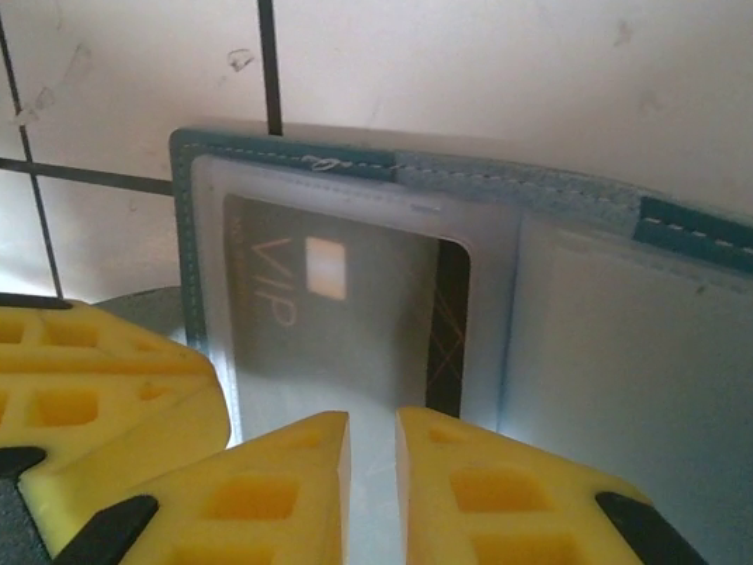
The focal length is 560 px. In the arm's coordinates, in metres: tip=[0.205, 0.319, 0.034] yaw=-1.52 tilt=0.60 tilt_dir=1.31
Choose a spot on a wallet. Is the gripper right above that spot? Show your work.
Wallet: at (611, 325)
Where the gripper would land: (416, 395)
Gap right in the picture: about 0.032 m
Gap up in the picture: about 0.022 m
Picture right, in the arm's axes = (cos(yaw), sin(yaw)) = (cos(-1.52), sin(-1.52)) = (0.051, -0.999)
Picture up, in the arm's axes = (-sin(yaw), cos(yaw)) = (0.999, 0.051)
Move = gap right * picture right + gap up * picture up = 0.032 * (0.051, -0.999) + 0.022 * (0.999, 0.051) = (0.024, -0.031) m
Goal = tip + move = (0.205, 0.319) + (0.024, -0.031) = (0.229, 0.288) m
Distance to move = sqrt(0.024^2 + (-0.031)^2) = 0.039 m
Lined up (within 0.02 m)? 0.039 >= 0.02, so no
